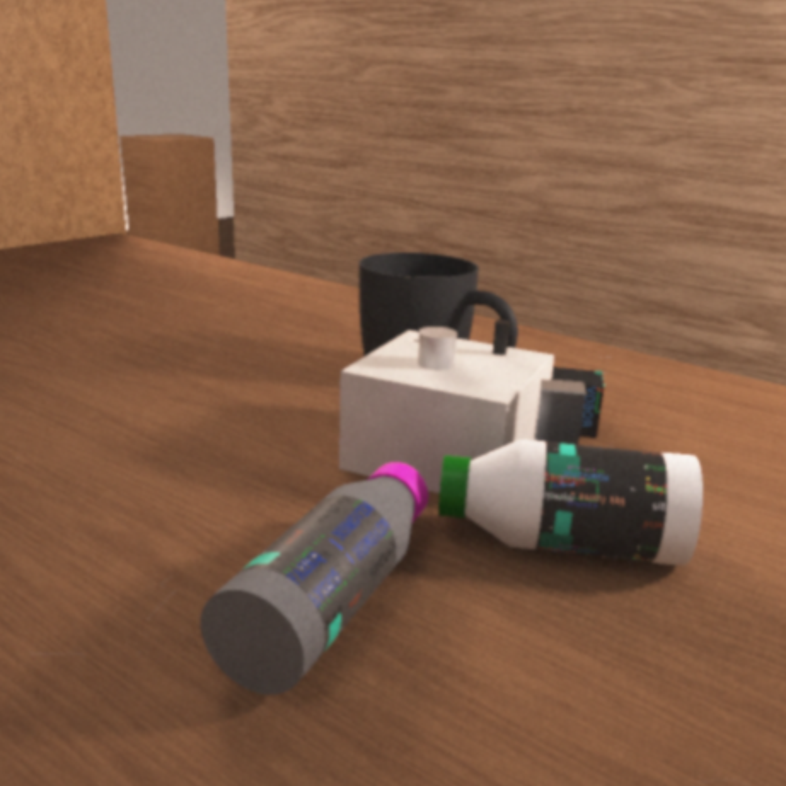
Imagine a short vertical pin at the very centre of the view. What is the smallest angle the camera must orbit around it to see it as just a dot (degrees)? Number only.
69
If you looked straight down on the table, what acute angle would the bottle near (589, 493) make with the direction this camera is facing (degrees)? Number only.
82
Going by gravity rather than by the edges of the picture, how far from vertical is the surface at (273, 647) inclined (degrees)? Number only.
0
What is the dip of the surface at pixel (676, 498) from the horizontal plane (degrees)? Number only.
52
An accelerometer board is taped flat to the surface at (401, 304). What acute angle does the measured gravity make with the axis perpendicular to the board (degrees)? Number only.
88
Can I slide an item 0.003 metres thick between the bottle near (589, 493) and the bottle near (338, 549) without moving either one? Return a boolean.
true
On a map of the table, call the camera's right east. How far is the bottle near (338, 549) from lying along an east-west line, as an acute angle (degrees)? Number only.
66
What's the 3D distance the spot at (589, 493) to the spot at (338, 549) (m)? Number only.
0.122
